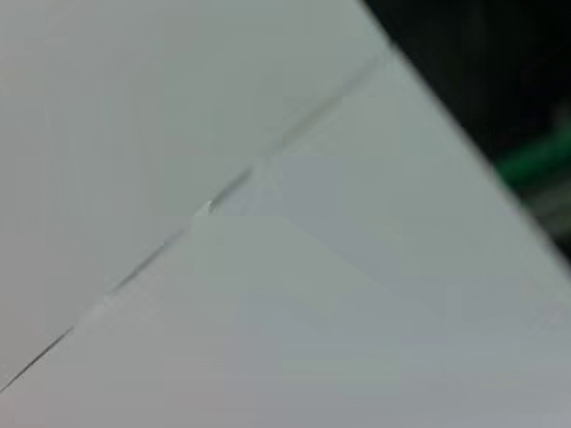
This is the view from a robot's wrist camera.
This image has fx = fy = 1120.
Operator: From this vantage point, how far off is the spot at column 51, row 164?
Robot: About 751 mm from the camera.
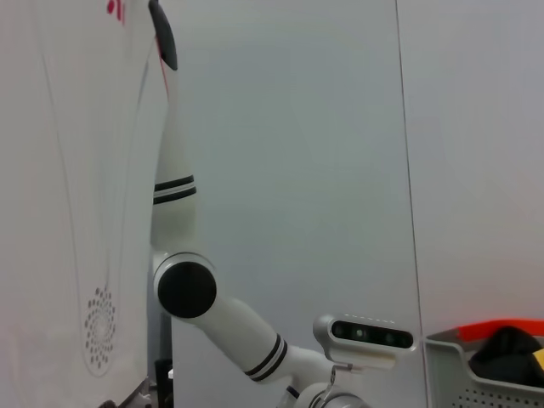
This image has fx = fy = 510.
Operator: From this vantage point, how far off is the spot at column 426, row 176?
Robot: About 819 mm from the camera.
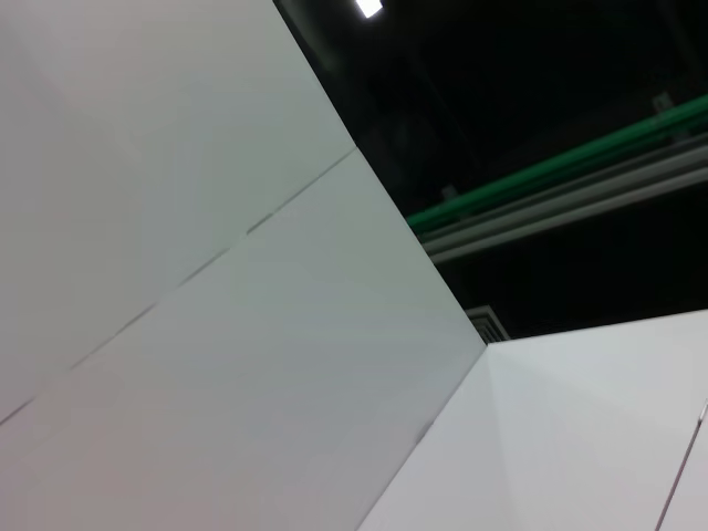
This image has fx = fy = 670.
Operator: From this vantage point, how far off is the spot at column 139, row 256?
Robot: About 733 mm from the camera.
